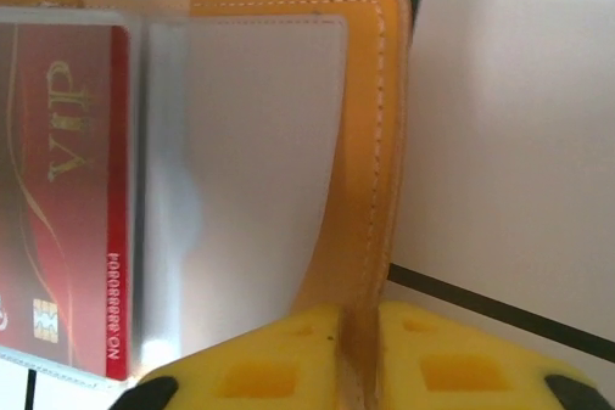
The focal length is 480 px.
* **fingertip offset to the red card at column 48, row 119:** Left by 7.5 centimeters; up by 2.7 centimeters; forward by 3.8 centimeters.
